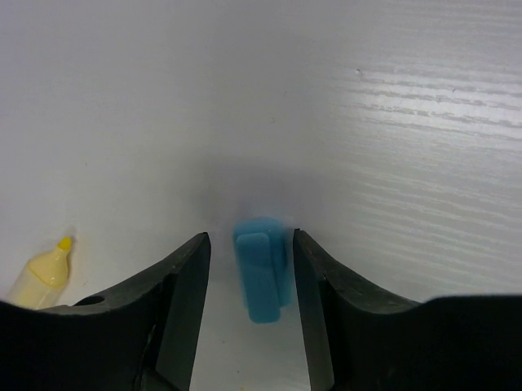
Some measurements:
Q1. what's the real distance the small blue cap at (261,270) to the yellow marker at (45,278)
A1. approximately 120 mm

Q2. How long is the small blue cap at (261,270), as best you can tell?
A2. approximately 48 mm

Q3. What is the distance between the camera and the small blue cap at (261,270)?
A3. approximately 145 mm

Q4. Planning a pinch grasp on the small blue cap at (261,270): how wide is it?
A4. approximately 23 mm

